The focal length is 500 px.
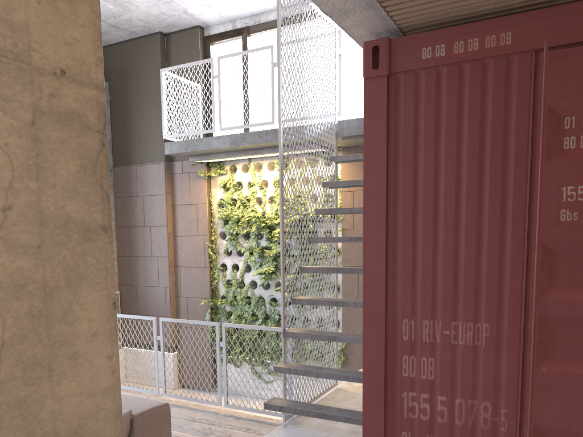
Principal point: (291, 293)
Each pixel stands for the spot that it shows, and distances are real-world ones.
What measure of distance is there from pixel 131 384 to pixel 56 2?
8.34m

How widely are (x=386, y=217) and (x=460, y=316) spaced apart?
821 millimetres

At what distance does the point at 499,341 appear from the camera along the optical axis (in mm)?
3145

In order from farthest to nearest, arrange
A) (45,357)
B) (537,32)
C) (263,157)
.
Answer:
(263,157)
(537,32)
(45,357)

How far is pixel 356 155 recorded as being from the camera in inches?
211

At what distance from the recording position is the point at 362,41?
11.3ft

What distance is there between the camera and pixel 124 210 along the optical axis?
8.51 meters

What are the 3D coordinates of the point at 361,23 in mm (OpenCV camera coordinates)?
(441, -1700, 3134)

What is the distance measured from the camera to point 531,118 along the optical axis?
2924 mm

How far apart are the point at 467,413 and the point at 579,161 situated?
5.47 feet

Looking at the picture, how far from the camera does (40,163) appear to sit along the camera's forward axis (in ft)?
3.41

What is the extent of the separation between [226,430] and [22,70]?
4407 mm

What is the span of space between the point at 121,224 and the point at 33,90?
7.97 m

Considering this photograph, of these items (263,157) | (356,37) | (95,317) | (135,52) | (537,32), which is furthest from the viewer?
(135,52)

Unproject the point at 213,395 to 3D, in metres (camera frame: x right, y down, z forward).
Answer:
(-1.28, 1.65, 8.13)

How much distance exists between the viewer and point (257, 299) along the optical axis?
7.68 m

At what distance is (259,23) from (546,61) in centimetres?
557

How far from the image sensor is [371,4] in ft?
9.45

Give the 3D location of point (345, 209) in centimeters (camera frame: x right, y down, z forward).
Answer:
(55, -86, 508)

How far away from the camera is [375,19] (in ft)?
10.1

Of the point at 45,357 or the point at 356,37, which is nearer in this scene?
the point at 45,357

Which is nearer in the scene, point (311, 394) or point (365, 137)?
point (365, 137)

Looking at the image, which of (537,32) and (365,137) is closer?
(537,32)
